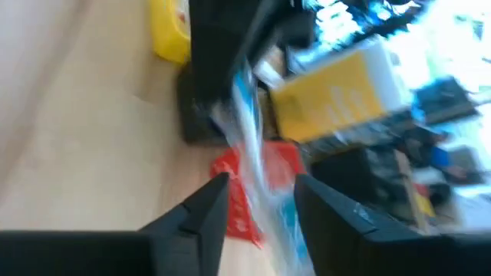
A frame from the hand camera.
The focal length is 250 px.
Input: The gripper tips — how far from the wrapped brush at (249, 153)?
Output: About 0.015 m straight-line.
